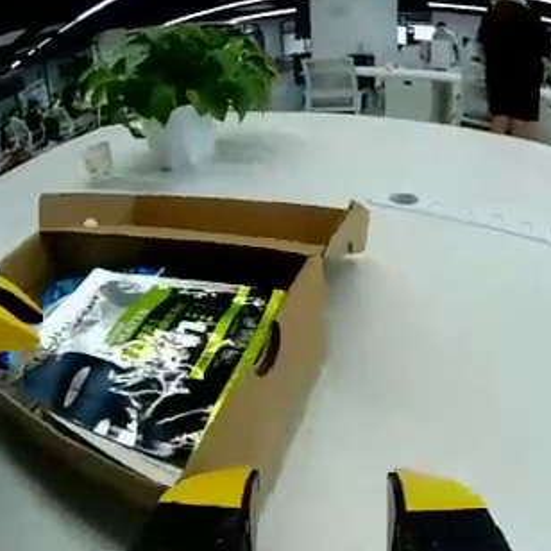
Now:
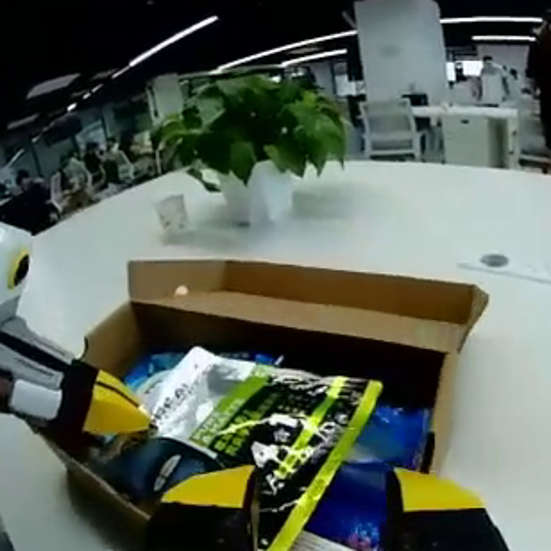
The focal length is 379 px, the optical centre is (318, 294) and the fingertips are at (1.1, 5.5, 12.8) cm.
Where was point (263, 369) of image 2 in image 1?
[165, 281]
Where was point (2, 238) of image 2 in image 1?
out of view
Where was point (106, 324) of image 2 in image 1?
[17, 253]
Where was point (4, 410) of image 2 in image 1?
out of view
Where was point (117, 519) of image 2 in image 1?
[25, 438]
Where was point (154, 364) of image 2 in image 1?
[59, 289]
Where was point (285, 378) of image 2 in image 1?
[189, 288]
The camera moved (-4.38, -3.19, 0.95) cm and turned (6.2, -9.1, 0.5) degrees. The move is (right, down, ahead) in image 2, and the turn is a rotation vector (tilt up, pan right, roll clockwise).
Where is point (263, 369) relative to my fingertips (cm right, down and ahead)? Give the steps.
Same point in image 1: (165, 281)
Lens distortion: too large to triangulate
Estimated depth ≈ 24.7 cm
Right of the camera = (x - centre x) × depth / focal length = (263 - 318) × 24.7 / 379 = -3.6 cm
Down from the camera = (y - centre y) × depth / focal length = (369 - 294) × 24.7 / 379 = 4.9 cm
Offset = (right, down, depth) - fingertips = (-3.6, 4.9, 24.7) - (1.1, 5.5, 12.8) = (-4.7, -0.6, 11.9) cm
Between the fingers? no
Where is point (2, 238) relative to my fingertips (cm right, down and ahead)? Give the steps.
Same point in image 1: out of view, so can't triangulate
Estimated depth ≈ 16.2 cm
Right of the camera ≈ -18.4 cm
Down from the camera ≈ -3.3 cm
Offset = (right, down, depth) - fingertips = (-18.4, -3.3, 16.2) - (1.1, 5.5, 12.8) = (-19.5, -8.8, 3.4) cm
Between the fingers? no
